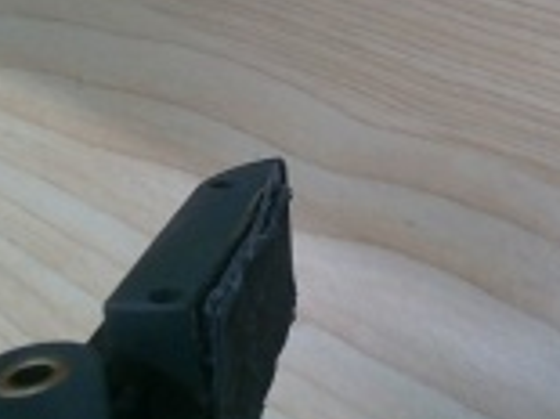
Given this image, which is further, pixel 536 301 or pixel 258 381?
pixel 536 301

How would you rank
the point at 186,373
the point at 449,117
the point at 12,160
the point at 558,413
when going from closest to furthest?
the point at 186,373 < the point at 558,413 < the point at 449,117 < the point at 12,160

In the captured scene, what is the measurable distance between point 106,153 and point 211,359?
0.386 ft

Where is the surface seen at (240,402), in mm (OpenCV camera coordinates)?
(-3, 18, 76)

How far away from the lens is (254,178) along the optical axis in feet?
0.302

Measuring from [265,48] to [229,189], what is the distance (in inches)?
3.87

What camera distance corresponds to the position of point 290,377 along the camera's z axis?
0.136 metres

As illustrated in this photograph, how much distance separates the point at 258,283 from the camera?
3.20 inches

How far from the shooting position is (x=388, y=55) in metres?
0.169

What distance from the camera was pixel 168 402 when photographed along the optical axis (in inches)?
2.71

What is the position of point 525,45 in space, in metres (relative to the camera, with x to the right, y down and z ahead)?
(0.052, -0.035, 0.158)

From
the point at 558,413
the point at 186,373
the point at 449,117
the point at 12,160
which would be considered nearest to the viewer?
the point at 186,373

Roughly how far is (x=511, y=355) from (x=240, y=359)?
6.4 centimetres

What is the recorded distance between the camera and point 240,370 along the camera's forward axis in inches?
3.00

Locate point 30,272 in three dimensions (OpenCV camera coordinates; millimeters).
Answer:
(-47, 12, 167)

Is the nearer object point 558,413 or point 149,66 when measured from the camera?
point 558,413

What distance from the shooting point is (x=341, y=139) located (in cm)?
16.1

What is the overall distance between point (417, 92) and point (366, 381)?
0.204ft

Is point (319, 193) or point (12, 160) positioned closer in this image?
point (319, 193)

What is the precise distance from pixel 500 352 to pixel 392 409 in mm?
20

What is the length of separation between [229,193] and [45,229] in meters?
0.094

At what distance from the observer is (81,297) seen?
0.525ft

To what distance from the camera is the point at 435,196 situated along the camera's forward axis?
5.74 inches
